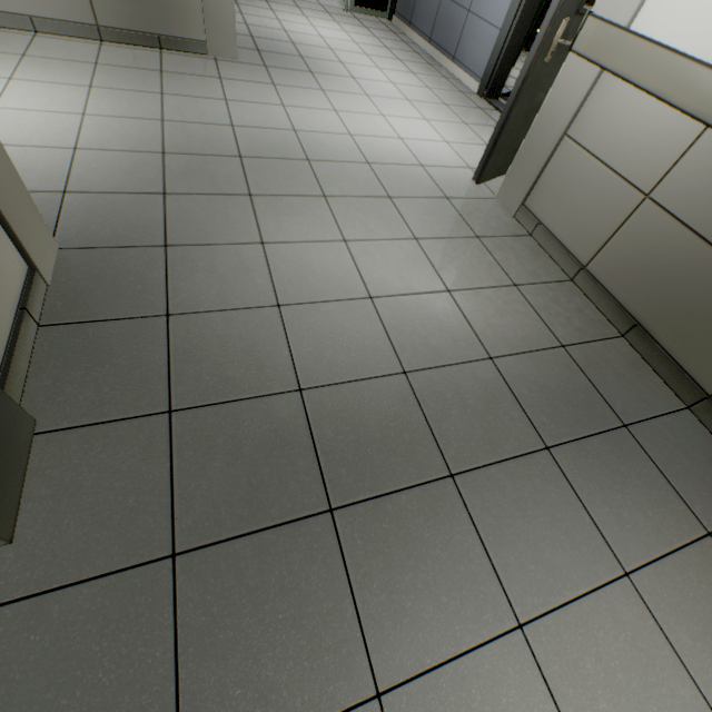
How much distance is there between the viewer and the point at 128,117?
261 centimetres

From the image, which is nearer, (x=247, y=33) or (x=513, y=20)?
(x=513, y=20)

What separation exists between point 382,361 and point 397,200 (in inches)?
59.5

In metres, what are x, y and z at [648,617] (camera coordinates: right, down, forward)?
(1.01, 0.91, 1.24)

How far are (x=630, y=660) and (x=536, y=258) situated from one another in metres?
2.20

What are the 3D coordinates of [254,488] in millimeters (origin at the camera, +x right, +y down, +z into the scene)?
(-356, 465, 1244)

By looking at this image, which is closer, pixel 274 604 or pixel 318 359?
pixel 274 604

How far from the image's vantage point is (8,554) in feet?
3.33

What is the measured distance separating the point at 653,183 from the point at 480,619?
7.52 feet

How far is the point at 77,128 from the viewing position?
7.86 feet

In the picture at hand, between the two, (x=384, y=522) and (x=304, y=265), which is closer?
(x=384, y=522)

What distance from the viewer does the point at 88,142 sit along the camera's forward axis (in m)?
2.32

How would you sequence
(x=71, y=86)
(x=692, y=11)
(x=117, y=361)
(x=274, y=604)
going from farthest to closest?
(x=71, y=86) > (x=692, y=11) > (x=117, y=361) > (x=274, y=604)

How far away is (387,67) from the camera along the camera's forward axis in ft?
15.3

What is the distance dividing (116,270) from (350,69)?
4159mm

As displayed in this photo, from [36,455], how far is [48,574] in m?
0.39

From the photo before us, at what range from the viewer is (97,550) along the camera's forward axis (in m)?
1.06

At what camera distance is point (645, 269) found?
2.02 metres

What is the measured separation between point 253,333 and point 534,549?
4.71 ft

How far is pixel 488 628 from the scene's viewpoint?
1.13 metres

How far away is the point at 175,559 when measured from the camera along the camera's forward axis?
1082 millimetres

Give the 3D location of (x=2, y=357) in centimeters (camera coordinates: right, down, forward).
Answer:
(-122, 1, 123)

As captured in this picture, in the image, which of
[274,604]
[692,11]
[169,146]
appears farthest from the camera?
[169,146]
